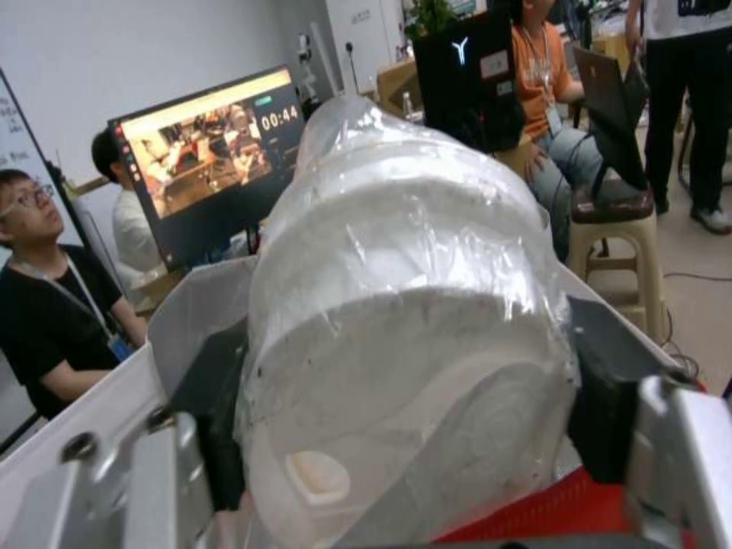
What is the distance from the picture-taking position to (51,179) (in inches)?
87.94

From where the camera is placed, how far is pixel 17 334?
128.3 cm

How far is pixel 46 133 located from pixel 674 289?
11.743ft

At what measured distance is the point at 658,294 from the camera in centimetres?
139.1

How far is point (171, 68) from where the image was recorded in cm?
317.2

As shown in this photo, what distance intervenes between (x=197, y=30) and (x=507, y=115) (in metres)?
3.32

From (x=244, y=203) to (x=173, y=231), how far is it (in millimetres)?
245

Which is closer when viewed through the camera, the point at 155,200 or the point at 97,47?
the point at 155,200

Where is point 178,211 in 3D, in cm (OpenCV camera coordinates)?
(-58.3, -15.8, 113.7)

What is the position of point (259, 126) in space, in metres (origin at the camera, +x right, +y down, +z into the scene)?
(-0.368, -0.395, 1.270)

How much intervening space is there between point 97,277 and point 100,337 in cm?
22.5

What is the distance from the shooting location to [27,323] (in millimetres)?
1293

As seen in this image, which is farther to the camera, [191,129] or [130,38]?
[130,38]

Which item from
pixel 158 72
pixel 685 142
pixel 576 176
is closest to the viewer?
pixel 576 176

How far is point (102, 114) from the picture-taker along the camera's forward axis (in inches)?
102.69

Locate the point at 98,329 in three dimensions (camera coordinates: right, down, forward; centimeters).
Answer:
(-107.4, 14.8, 146.4)

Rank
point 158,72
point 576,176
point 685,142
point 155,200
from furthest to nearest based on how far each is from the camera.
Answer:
point 158,72 > point 685,142 > point 576,176 > point 155,200

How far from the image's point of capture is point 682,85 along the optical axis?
186.1 cm

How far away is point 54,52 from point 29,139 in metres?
0.53

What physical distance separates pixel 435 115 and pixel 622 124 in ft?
1.97

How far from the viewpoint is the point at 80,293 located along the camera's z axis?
1.46m

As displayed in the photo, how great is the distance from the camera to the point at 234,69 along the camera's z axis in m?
3.93

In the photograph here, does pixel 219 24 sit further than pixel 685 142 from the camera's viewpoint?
Yes
